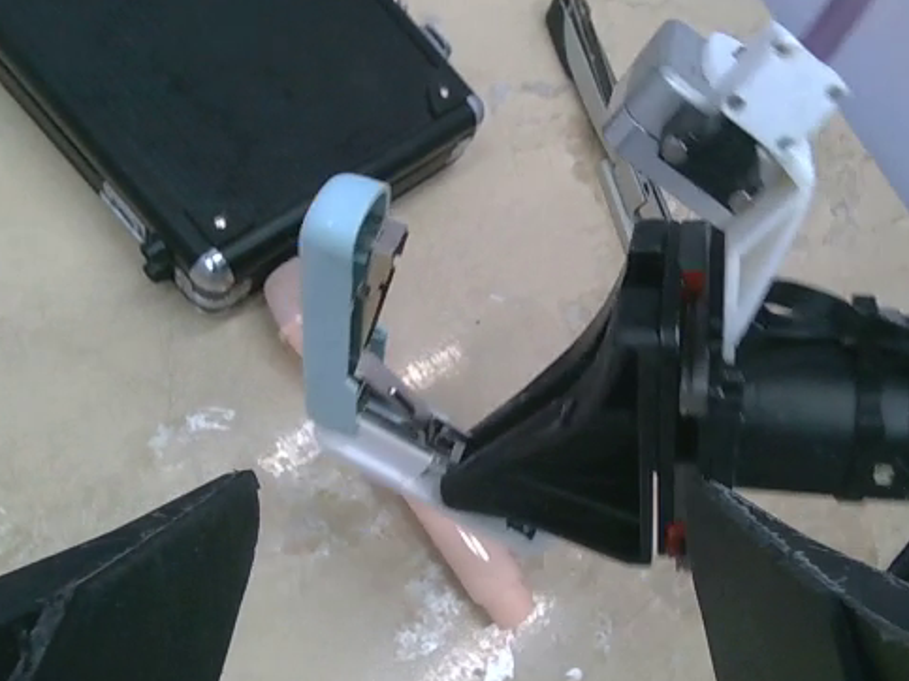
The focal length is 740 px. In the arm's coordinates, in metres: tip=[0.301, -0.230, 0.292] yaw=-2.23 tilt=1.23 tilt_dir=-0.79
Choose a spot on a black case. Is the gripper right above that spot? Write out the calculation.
Black case: at (217, 64)
Spot straight below the gripper: (312, 591)
Offset right in the picture: about -0.083 m
Offset up in the picture: about 0.259 m
Picture right, in the arm's axes = (cos(yaw), sin(yaw)) = (cos(-2.23), sin(-2.23)) = (-0.612, -0.790)
Picture up, in the arm's axes = (-sin(yaw), cos(yaw)) = (0.790, -0.612)
Move = offset right * picture right + offset up * picture up = -0.083 * (-0.612, -0.790) + 0.259 * (0.790, -0.612) = (0.255, -0.093) m
Target = tip + move = (0.301, -0.230) + (0.255, -0.093) = (0.556, -0.323) m
Length of the move = sqrt(0.255^2 + (-0.093)^2) = 0.271 m
Lined up (within 0.02 m)? 0.271 >= 0.02, so no
